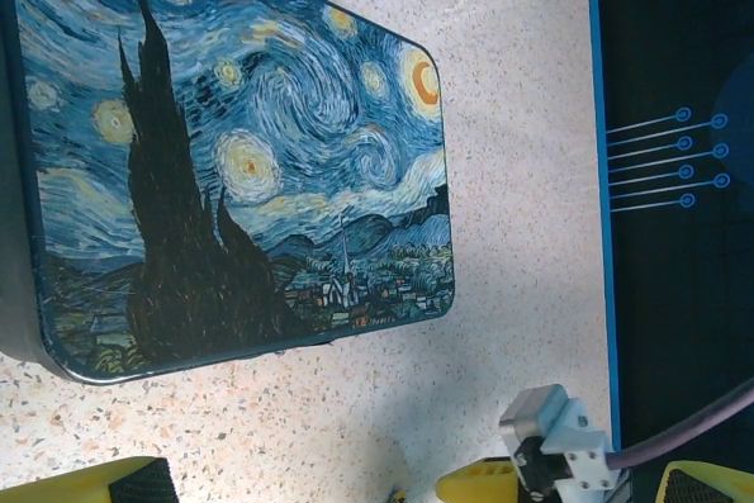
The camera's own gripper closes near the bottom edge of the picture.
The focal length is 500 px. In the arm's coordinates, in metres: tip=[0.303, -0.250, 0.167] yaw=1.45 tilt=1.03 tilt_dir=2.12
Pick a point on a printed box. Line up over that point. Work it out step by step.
Printed box: pixel (242, 178)
Where the gripper would land: (99, 412)
Gap right in the picture ≈ 0.012 m
Gap up in the picture ≈ 0.079 m
Picture right, in the arm's axes = (cos(yaw), sin(yaw)) = (cos(1.45), sin(1.45)) = (0.121, 0.993)
Picture up, in the arm's axes = (-sin(yaw), cos(yaw)) = (-0.993, 0.121)
Move = gap right × picture right + gap up × picture up = 0.012 × (0.121, 0.993) + 0.079 × (-0.993, 0.121) = (-0.077, 0.021) m
New position = tip + move = (0.303, -0.250) + (-0.077, 0.021) = (0.226, -0.229) m
Length of the move = √((-0.077)² + 0.021²) = 0.080 m
Lined up before the move (within 0.02 m)? 0.080 ≥ 0.02, so no
